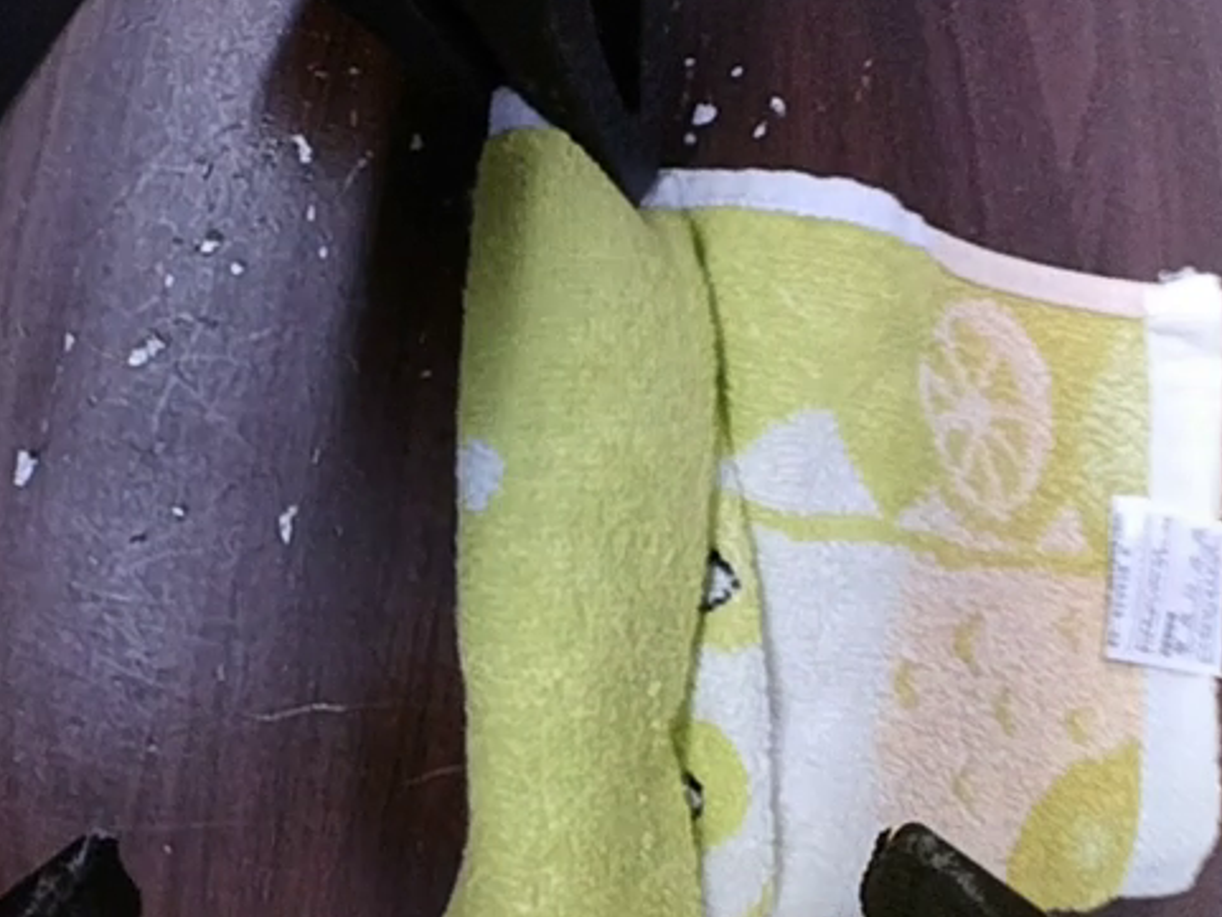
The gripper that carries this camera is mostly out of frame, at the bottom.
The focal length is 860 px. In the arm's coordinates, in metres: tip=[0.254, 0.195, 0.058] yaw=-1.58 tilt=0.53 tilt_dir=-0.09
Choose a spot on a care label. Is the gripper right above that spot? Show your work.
Care label: at (1169, 560)
Where the gripper would land: (501, 877)
Gap right in the image ≈ 0.136 m
Gap up in the image ≈ 0.032 m
Image right, in the arm's axes = (cos(yaw), sin(yaw)) = (cos(-1.58), sin(-1.58)) = (-0.009, -1.000)
Image up, in the arm's axes = (-sin(yaw), cos(yaw)) = (1.000, -0.009)
Move = gap right × image right + gap up × image up = 0.136 × (-0.009, -1.000) + 0.032 × (1.000, -0.009) = (0.031, -0.136) m
New position = tip + move = (0.254, 0.195) + (0.031, -0.136) = (0.285, 0.059) m
Length of the move = √(0.031² + (-0.136)²) = 0.139 m
Lined up (within 0.02 m)? 0.139 ≥ 0.02, so no
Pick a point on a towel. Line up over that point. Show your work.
Towel: at (801, 450)
Where the gripper would land: (501, 877)
Gap right in the image ≈ 0.049 m
Gap up in the image ≈ 0.055 m
Image right, in the arm's axes = (cos(yaw), sin(yaw)) = (cos(-1.58), sin(-1.58)) = (-0.009, -1.000)
Image up, in the arm's axes = (-sin(yaw), cos(yaw)) = (1.000, -0.009)
Move = gap right × image right + gap up × image up = 0.049 × (-0.009, -1.000) + 0.055 × (1.000, -0.009) = (0.055, -0.049) m
New position = tip + move = (0.254, 0.195) + (0.055, -0.049) = (0.309, 0.146) m
Length of the move = √(0.055² + (-0.049)²) = 0.074 m
Already lined up (within 0.02 m)? 0.074 ≥ 0.02, so no
